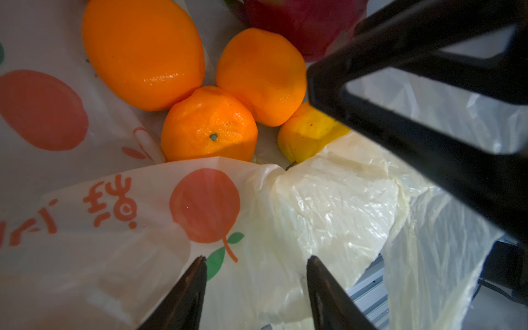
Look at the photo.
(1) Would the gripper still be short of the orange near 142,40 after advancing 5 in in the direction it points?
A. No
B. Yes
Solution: A
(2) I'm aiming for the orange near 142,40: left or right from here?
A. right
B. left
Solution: B
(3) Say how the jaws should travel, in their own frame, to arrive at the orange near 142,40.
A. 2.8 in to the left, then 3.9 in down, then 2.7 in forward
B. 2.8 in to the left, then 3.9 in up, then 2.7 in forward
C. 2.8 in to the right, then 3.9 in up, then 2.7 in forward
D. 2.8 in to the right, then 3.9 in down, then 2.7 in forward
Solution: B
